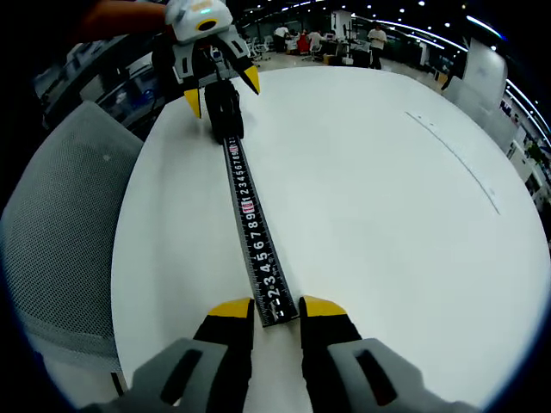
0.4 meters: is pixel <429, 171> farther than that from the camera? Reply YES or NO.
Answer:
NO
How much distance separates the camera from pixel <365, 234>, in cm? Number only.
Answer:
15.0
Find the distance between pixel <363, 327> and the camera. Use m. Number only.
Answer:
0.107
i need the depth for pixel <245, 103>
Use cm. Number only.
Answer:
32.8
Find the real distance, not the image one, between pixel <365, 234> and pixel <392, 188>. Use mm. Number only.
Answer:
75
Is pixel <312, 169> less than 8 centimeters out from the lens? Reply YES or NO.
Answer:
NO
